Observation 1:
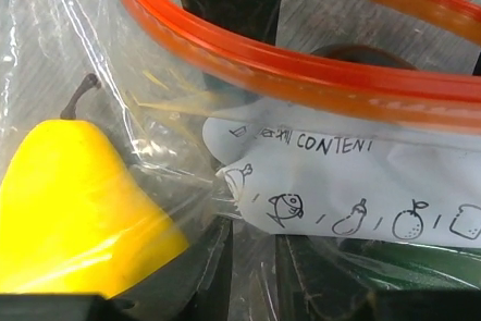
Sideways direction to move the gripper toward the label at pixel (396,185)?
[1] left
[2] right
[2] right
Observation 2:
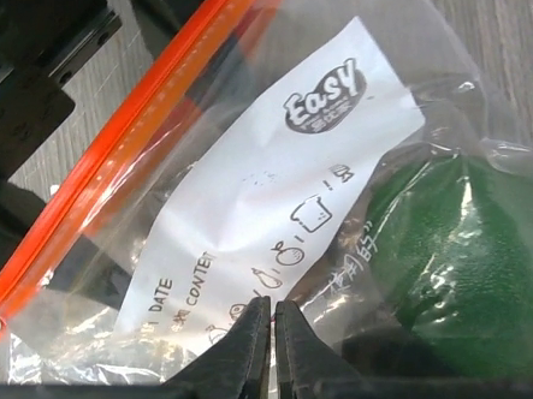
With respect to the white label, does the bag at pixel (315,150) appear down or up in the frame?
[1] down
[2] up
[2] up
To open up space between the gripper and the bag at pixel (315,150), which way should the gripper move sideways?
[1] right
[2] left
[2] left
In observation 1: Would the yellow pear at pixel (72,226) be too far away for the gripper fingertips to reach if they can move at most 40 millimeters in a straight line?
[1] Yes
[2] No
[1] Yes
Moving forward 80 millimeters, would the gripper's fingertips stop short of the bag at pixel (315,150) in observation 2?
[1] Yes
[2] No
[2] No
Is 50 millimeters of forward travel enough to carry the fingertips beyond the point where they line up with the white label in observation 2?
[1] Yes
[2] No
[1] Yes
